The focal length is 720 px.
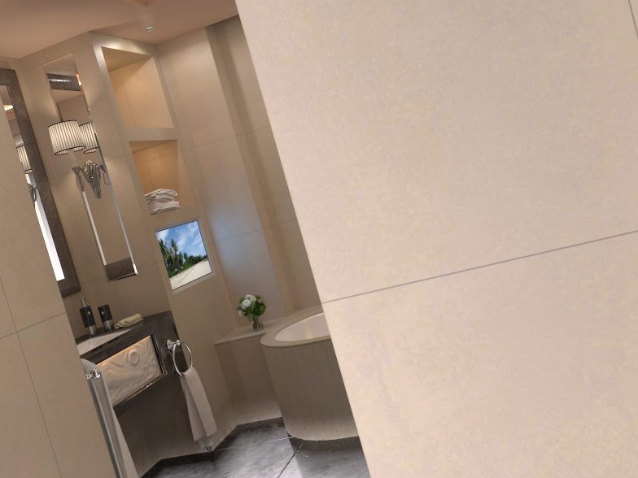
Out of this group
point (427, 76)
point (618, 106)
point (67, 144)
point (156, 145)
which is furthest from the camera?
point (156, 145)

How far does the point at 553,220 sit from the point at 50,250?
363 cm

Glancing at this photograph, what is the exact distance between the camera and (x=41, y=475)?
1.77m

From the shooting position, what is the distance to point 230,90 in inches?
188

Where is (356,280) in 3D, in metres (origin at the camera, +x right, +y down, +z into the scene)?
(0.05, 0.05, 0.91)

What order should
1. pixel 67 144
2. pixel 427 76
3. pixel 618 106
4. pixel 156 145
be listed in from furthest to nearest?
pixel 156 145 → pixel 67 144 → pixel 427 76 → pixel 618 106

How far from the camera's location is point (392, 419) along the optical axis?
3.04ft

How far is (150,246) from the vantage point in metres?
4.12

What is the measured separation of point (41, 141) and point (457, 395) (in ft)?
12.6

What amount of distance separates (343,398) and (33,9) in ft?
8.10

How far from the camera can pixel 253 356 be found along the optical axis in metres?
4.46

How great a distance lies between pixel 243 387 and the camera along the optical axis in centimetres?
451

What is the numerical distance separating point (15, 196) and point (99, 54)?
2390 mm

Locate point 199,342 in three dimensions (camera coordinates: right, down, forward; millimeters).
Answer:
(-718, 625, 4358)

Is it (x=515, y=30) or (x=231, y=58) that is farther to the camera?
(x=231, y=58)

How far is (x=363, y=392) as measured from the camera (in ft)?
3.06

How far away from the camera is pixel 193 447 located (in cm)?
424

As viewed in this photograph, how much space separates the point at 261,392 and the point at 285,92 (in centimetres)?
377

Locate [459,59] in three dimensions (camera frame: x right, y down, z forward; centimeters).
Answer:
(16, -21, 84)

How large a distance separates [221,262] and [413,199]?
4.05m

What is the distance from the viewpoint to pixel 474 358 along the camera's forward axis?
2.90 ft

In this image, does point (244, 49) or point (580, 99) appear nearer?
point (580, 99)

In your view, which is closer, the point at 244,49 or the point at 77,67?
the point at 77,67
